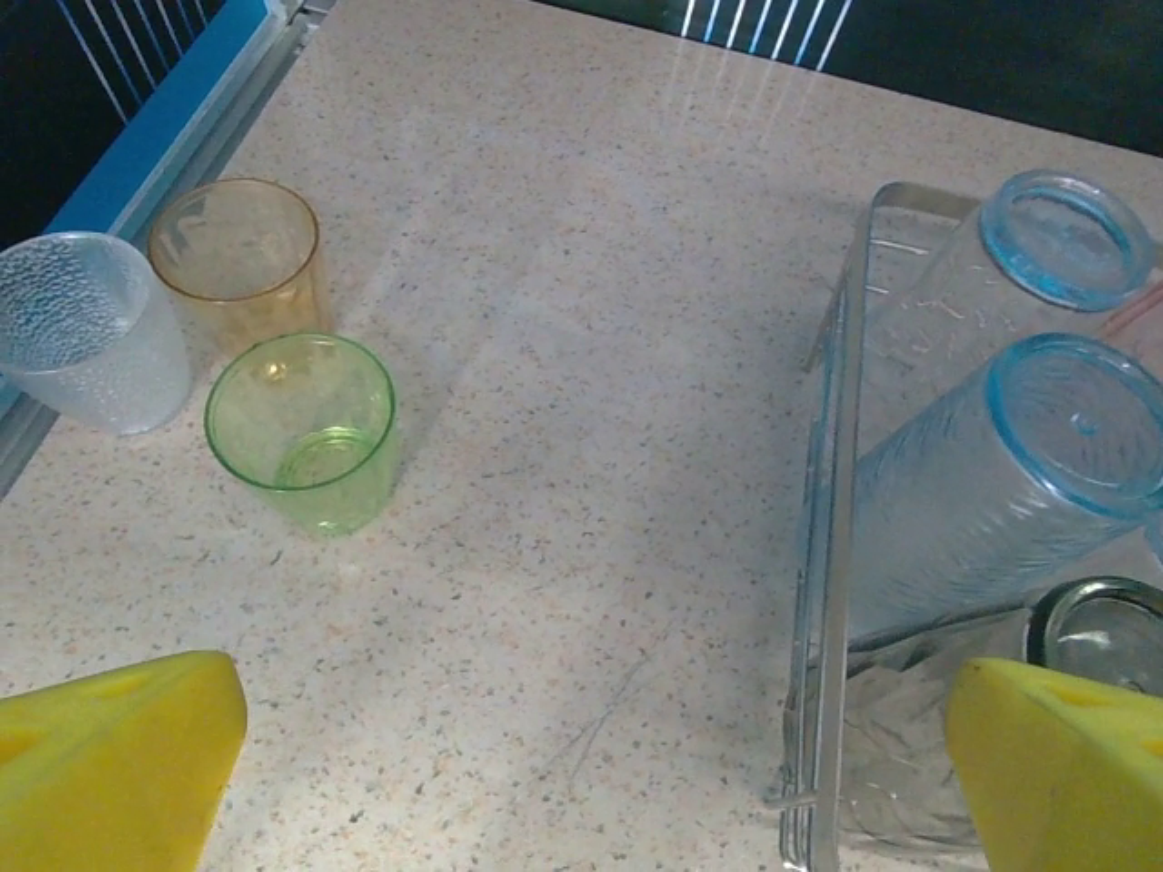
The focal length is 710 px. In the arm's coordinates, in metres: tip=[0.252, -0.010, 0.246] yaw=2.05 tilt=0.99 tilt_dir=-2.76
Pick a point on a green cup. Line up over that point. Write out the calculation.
Green cup: pixel (300, 413)
Spot straight below the gripper: (508, 783)
Error right in the picture: about -0.110 m
Error up in the picture: about 0.156 m
Picture right, in the arm's axes = (cos(yaw), sin(yaw)) = (cos(2.05), sin(2.05)) = (-0.461, 0.887)
Picture up, in the arm's axes = (-sin(yaw), cos(yaw)) = (-0.887, -0.461)
Move = error right * picture right + error up * picture up = -0.110 * (-0.461, 0.887) + 0.156 * (-0.887, -0.461) = (-0.088, -0.169) m
Target = tip + move = (0.252, -0.010) + (-0.088, -0.169) = (0.164, -0.179) m
Length of the move = sqrt((-0.088)^2 + (-0.169)^2) = 0.191 m
Lined up before the move (within 0.02 m)? 0.191 >= 0.02, so no
